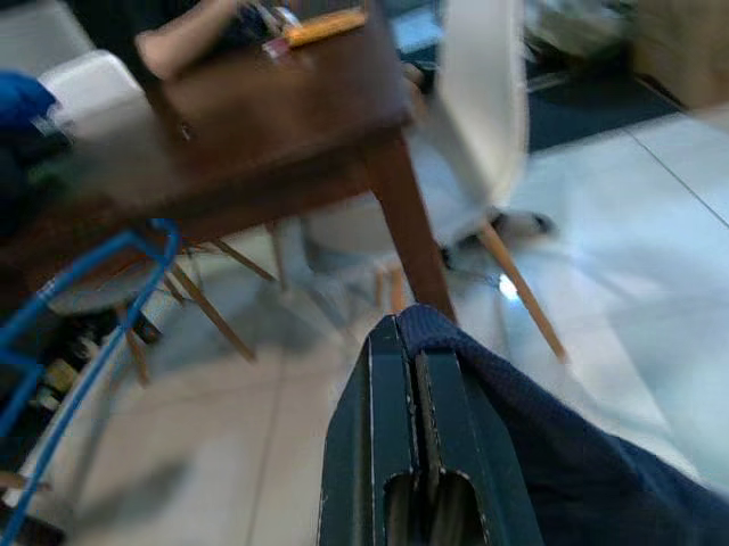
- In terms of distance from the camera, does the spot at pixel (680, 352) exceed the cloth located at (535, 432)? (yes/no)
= Yes
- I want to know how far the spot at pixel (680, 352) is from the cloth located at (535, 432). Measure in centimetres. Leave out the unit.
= 97.0
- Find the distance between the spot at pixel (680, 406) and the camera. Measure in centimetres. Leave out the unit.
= 80.7
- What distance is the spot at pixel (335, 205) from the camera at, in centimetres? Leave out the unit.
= 50.5
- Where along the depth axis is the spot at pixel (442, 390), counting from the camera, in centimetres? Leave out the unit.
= 7.8
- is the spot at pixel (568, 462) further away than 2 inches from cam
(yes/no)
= Yes
